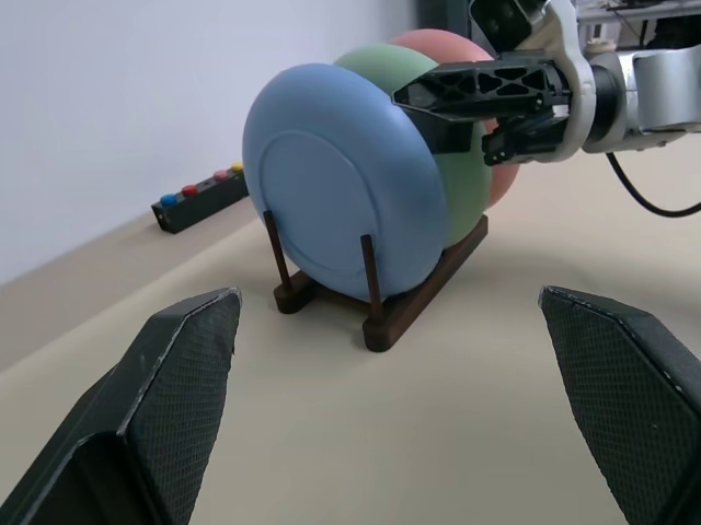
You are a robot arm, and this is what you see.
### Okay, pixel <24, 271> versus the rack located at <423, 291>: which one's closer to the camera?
The rack located at <423, 291>.

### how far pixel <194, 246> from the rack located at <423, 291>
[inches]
12.7 inches.

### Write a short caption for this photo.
Robot grippers around a rack of pastel plates

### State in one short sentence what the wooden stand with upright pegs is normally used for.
It is used to hold dishes upright for storage or drying.

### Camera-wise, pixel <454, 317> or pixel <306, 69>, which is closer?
Pixel <306, 69>.

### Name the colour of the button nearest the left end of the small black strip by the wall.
Blue

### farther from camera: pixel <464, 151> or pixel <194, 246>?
Pixel <194, 246>.

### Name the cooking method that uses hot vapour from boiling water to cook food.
Steaming

